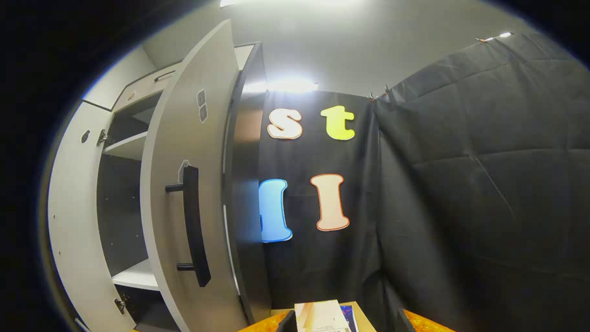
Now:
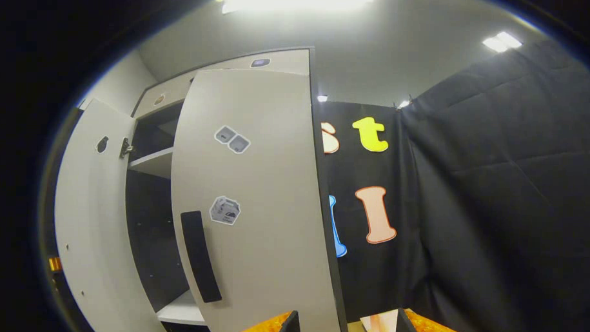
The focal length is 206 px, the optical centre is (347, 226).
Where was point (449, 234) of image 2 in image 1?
[403, 228]
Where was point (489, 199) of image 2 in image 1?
[444, 195]
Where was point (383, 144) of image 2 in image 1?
[350, 133]
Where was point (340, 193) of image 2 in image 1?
[293, 178]
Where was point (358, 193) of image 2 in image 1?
[313, 180]
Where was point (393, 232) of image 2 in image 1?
[345, 221]
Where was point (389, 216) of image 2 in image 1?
[344, 205]
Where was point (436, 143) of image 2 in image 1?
[402, 134]
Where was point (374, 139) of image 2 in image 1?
[340, 127]
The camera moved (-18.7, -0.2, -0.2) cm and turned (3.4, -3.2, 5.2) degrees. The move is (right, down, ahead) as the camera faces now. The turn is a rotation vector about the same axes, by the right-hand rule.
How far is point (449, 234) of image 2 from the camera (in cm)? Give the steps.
Match in image 1: (403, 228)
Lens distortion: too large to triangulate
Depth: about 93.5 cm
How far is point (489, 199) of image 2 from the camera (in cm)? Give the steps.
Match in image 1: (444, 195)
Lens distortion: too large to triangulate
Depth: about 69.8 cm
